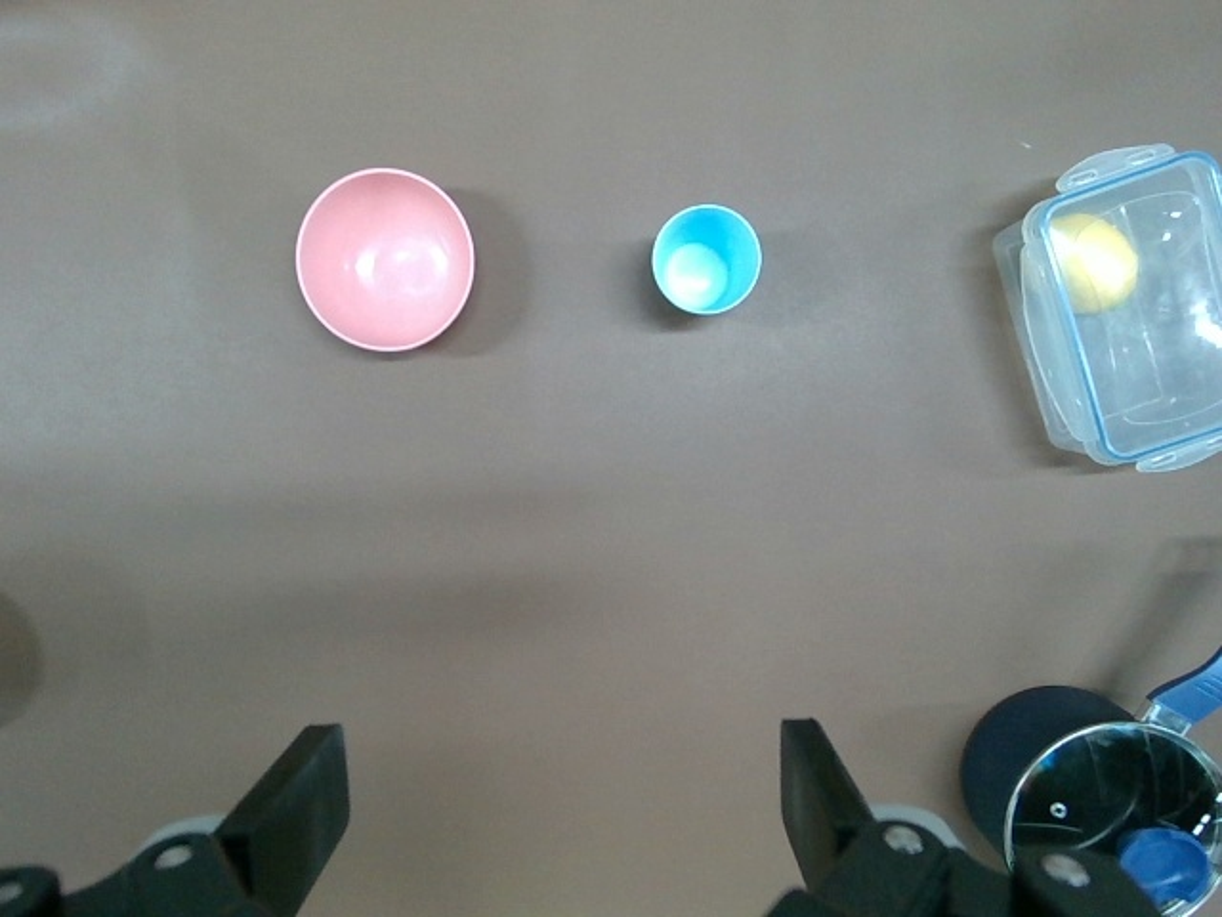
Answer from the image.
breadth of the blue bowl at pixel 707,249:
3 in
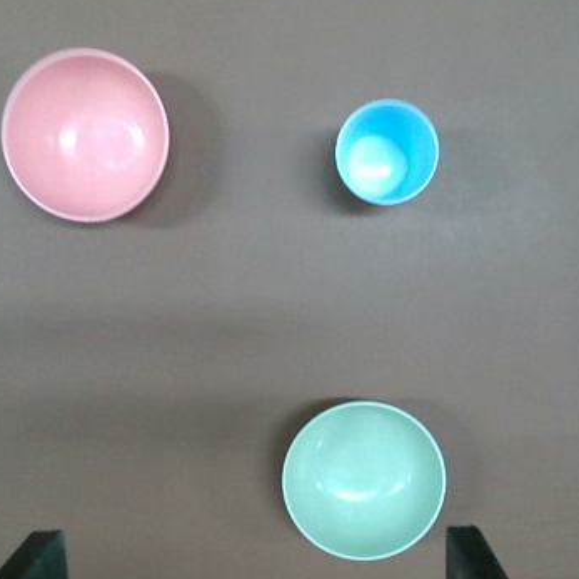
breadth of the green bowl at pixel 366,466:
5 in
